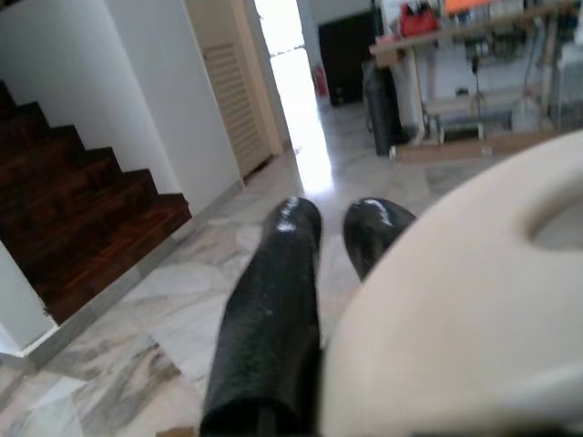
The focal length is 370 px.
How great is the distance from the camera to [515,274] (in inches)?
2.41

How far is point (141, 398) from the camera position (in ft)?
3.635

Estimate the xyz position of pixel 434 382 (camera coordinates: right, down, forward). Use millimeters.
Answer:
(24, 28, 61)

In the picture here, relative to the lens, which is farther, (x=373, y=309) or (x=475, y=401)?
(x=373, y=309)

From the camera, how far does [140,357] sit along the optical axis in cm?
126.7

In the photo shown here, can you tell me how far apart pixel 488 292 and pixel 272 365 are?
4.9cm

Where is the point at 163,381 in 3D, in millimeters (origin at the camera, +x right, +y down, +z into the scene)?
(-400, 524, 1144)

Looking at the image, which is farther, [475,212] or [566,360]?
[475,212]

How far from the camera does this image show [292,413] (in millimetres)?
80

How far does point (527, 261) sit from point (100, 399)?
1.382m

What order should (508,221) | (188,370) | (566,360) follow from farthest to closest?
(188,370) → (508,221) → (566,360)

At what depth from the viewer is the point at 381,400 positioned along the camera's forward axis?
67 millimetres

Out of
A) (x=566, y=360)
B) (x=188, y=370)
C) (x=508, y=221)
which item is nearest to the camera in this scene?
(x=566, y=360)

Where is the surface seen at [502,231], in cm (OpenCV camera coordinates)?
(4.0, 0.3, 7.0)

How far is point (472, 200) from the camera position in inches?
3.19

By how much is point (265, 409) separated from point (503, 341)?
49 millimetres

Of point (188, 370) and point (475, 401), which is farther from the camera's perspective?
point (188, 370)

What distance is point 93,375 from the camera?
1251 millimetres

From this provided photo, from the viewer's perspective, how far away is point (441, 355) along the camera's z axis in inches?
2.45

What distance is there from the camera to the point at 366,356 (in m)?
0.073
